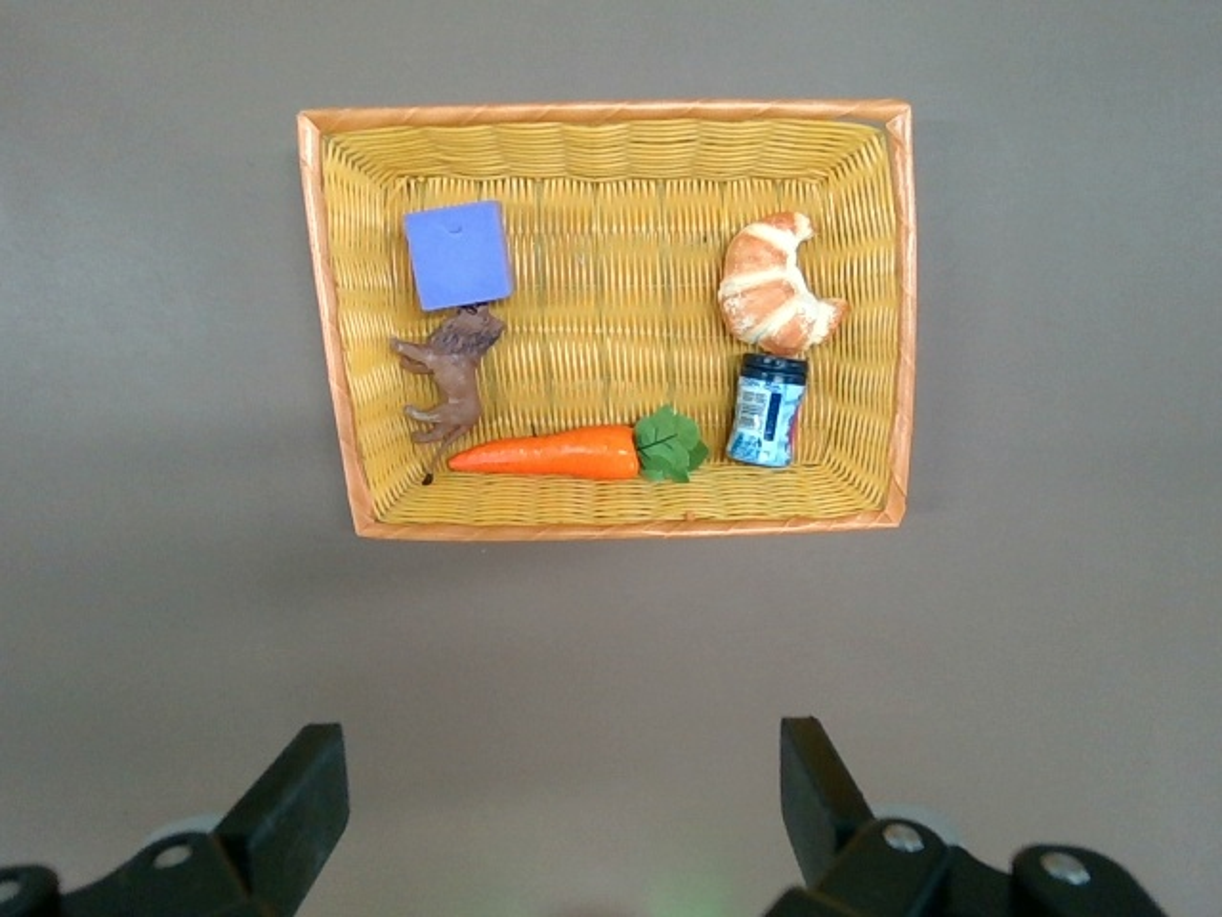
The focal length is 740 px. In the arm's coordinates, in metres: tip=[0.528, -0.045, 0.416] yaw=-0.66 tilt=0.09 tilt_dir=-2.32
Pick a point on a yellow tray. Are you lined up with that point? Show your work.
Yellow tray: at (625, 199)
Where the gripper would land: (599, 437)
Error right in the image: about 0.020 m
Error up in the image: about 0.170 m
Image right, in the arm's axes = (cos(yaw), sin(yaw)) = (cos(-0.66), sin(-0.66)) = (0.790, -0.613)
Image up, in the arm's axes = (-sin(yaw), cos(yaw)) = (0.613, 0.790)
Move = error right * image right + error up * image up = 0.020 * (0.790, -0.613) + 0.170 * (0.613, 0.790) = (0.120, 0.122) m
Goal = tip + move = (0.528, -0.045) + (0.120, 0.122) = (0.648, 0.077) m
Length of the move = sqrt(0.120^2 + 0.122^2) = 0.171 m
Lined up (within 0.02 m)? 0.171 >= 0.02, so no
